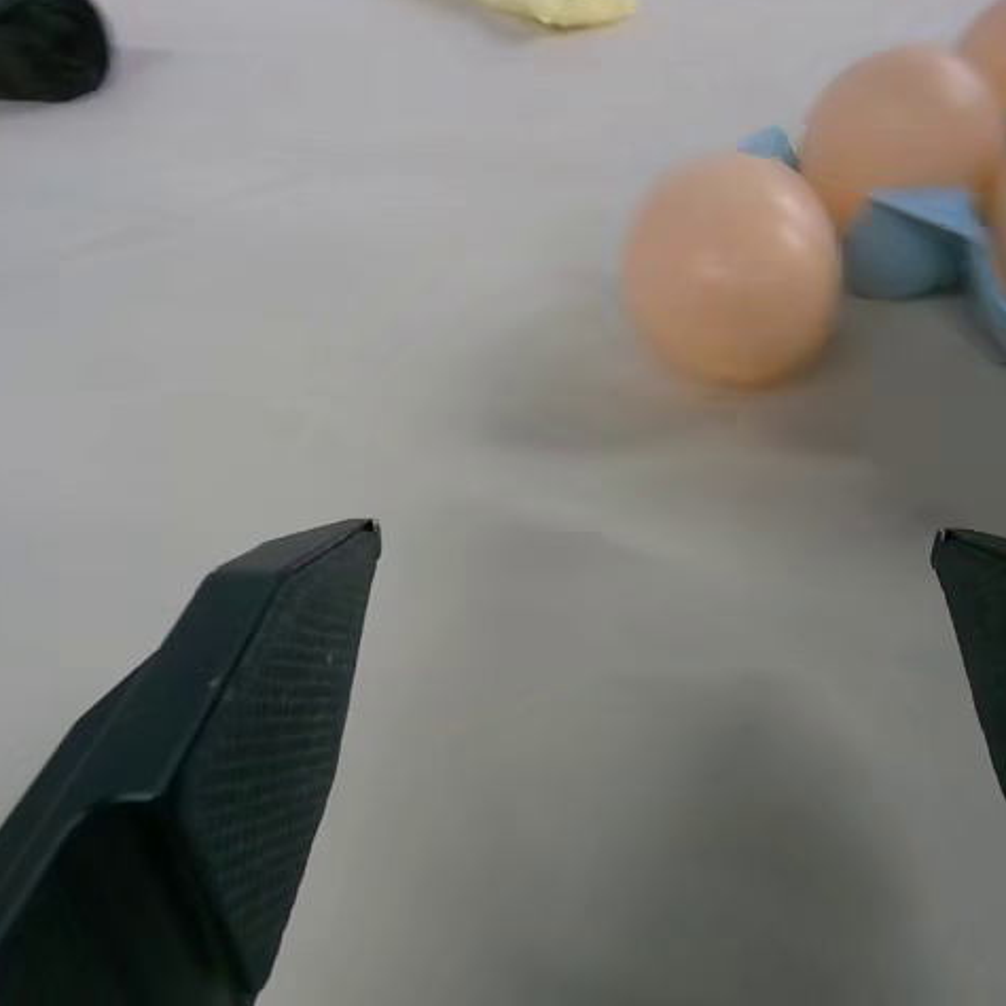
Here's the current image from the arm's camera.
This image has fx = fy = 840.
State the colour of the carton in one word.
Blue
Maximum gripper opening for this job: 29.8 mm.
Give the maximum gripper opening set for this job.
29.8 mm
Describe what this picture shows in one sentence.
A dark two-fingered gripper is over a pale grey surface, with brown eggs and part of a blue carton at the upper right, and a yellowish item and a black object partly in view along the top.
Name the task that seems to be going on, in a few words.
Handling eggs with a gripper
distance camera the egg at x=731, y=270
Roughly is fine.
about 5 in
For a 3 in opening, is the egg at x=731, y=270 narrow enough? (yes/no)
yes
